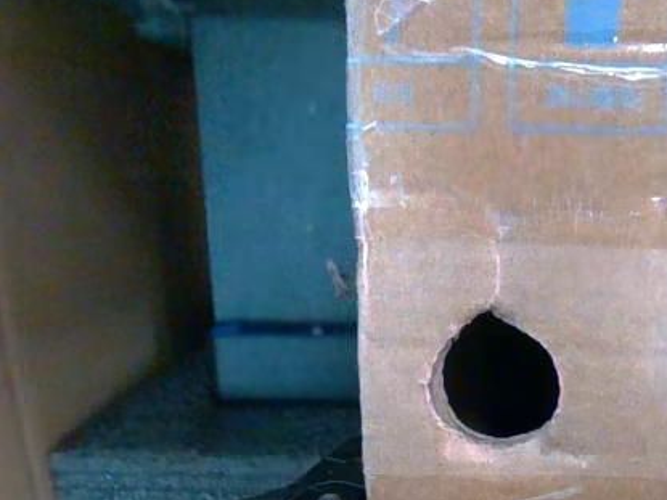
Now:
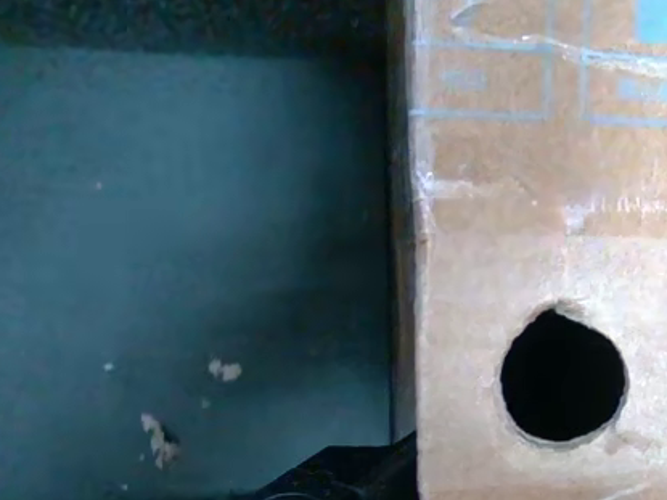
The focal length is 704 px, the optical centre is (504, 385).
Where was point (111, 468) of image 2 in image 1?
[308, 294]
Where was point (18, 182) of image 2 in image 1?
[265, 103]
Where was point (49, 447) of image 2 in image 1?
[271, 277]
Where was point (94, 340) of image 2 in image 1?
[302, 207]
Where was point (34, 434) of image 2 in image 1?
[263, 268]
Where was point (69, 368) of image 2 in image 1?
[287, 225]
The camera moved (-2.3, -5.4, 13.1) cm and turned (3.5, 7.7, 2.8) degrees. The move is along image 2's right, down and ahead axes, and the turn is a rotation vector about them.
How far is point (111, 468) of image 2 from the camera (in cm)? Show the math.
In image 1: (308, 294)
Lens distortion: small
Corrected for the turn = (308, 294) rotated by (-3.5, -7.7, -2.8) degrees = (199, 347)
Parallax in y = 347 - 468 = -121 px
Pixels from centre = 347 - 385 = -38 px
Depth = (focal length * move down - pixels from centre * move ahead) / parallax = (704 * (-5.4) - (-38) * 13.1) / (-121) = (-3801.6 - (-497.8)) / (-121) = -3303.8 / (-121) = 27.3 cm
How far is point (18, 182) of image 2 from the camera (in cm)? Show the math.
In image 1: (265, 103)
Lens distortion: small
Corrected for the turn = (265, 103) rotated by (-3.5, -7.7, -2.8) degrees = (147, 152)
Parallax in x = 147 - 18 = 129 px
Pixels from centre = 147 - 504 = -357 px
Depth = (focal length * move right - pixels from centre * move ahead) / parallax = (704 * (-2.3) - (-357) * 13.1) / 129 = (-1619.2 - (-4676.7)) / 129 = 3057.5 / 129 = 23.7 cm
